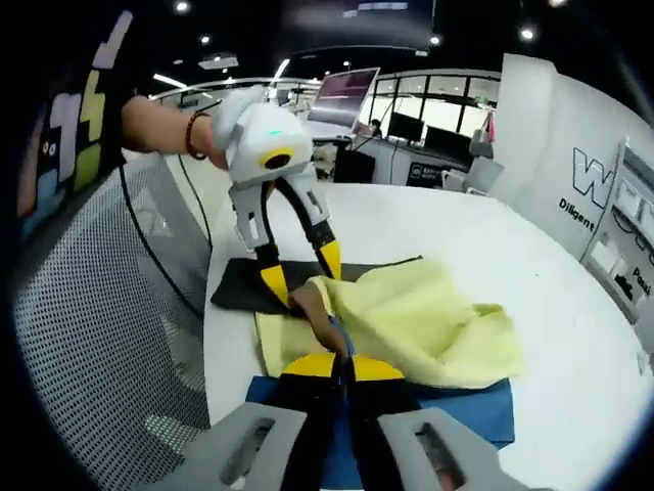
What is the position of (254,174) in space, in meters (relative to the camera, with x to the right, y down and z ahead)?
(-0.071, -0.069, 0.162)

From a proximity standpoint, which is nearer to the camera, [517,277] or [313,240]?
[313,240]

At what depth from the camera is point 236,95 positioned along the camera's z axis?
12.1 cm

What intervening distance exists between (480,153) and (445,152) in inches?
34.97

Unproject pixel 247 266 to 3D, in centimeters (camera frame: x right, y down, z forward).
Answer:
(-11.7, 1.3, 25.7)

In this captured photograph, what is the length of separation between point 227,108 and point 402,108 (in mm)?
5124

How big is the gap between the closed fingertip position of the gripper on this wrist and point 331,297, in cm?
6.0

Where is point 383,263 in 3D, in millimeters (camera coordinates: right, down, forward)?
(61, 10, 298)

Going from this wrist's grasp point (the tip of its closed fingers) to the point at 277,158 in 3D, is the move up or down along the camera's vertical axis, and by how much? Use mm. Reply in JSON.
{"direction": "up", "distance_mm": 131}

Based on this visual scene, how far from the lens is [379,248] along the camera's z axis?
33.1 centimetres

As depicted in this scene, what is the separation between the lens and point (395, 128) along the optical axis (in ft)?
7.835

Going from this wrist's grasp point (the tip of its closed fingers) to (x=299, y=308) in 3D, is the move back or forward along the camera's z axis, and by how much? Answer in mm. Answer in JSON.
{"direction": "forward", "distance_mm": 75}

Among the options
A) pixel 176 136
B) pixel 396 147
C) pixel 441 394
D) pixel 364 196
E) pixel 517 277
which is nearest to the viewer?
pixel 441 394

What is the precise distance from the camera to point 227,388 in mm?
132

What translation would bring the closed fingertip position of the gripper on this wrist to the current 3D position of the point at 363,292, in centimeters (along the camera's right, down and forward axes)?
(1.0, -2.3, 6.2)

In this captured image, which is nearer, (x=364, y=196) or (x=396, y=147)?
(x=364, y=196)

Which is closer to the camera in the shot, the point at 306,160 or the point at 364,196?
the point at 306,160

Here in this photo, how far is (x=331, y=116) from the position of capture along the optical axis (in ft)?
2.058

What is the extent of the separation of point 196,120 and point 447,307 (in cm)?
33.4

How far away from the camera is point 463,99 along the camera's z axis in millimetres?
2503

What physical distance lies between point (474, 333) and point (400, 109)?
519.7cm

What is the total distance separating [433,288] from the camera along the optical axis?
0.188 meters

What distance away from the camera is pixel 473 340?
15.0 centimetres

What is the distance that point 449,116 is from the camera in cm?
289.2

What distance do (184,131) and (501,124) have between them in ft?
9.456

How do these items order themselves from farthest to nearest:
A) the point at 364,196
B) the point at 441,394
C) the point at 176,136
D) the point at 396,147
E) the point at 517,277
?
the point at 396,147
the point at 364,196
the point at 517,277
the point at 176,136
the point at 441,394

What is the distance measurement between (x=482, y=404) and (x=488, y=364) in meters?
0.038
